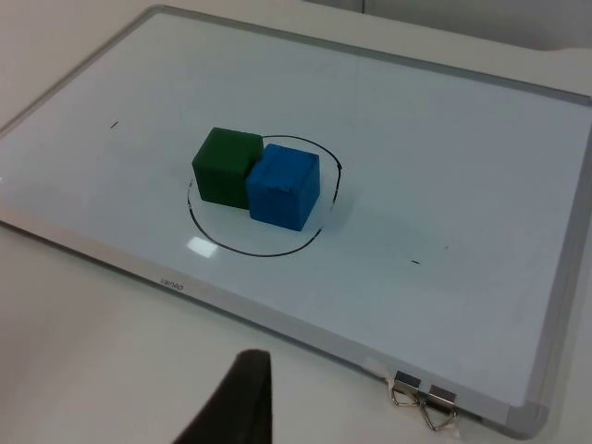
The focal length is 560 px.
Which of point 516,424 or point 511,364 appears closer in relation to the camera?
point 516,424

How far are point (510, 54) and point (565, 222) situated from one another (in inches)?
10.48

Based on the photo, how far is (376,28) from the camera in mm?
710

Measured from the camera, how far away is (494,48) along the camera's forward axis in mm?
669

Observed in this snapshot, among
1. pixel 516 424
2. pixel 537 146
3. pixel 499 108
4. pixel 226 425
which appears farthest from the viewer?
pixel 499 108

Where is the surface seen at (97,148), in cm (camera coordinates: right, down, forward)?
(-20.2, -9.2, 58.1)

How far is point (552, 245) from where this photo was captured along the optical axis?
46.9 centimetres

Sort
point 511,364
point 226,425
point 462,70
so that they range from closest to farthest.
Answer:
point 226,425 → point 511,364 → point 462,70

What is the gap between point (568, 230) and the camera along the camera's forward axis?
0.48 m

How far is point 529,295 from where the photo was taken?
43.9cm

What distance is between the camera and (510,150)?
0.55 meters

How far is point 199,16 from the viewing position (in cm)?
74.5

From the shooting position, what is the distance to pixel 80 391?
16.16 inches

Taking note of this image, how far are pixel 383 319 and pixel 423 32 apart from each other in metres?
0.42

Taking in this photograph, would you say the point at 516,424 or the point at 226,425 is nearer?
the point at 226,425

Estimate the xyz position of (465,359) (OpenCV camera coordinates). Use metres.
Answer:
(0.122, 0.087, 0.406)

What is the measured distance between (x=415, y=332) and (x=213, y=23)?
19.85 inches

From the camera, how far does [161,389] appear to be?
0.41 m

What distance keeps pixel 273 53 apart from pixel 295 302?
14.15 inches

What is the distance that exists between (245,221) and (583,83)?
0.41 meters

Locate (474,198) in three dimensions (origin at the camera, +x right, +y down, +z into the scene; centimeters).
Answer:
(16.1, -3.5, 50.7)

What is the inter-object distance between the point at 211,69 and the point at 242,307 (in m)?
0.34

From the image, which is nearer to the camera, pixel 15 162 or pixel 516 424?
pixel 516 424
